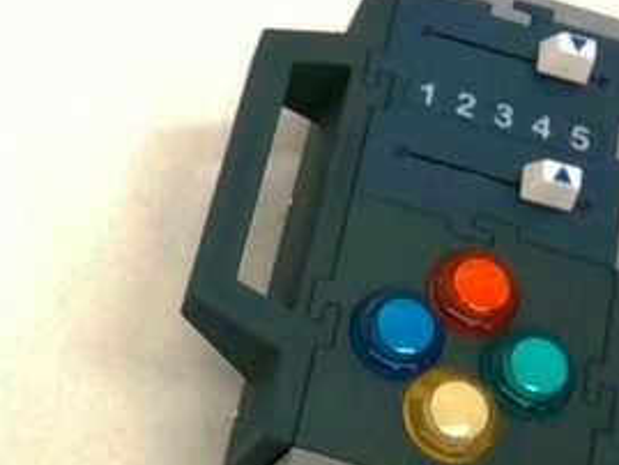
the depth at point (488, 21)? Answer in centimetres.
Looks like 44 centimetres.

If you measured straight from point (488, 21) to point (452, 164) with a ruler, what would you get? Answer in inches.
It's about 3 inches.

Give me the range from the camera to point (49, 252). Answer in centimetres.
The depth is 43 centimetres.

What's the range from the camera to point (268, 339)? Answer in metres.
The depth is 0.35 metres.

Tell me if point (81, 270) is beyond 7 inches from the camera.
Yes

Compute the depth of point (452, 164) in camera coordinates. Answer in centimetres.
40 centimetres, roughly.

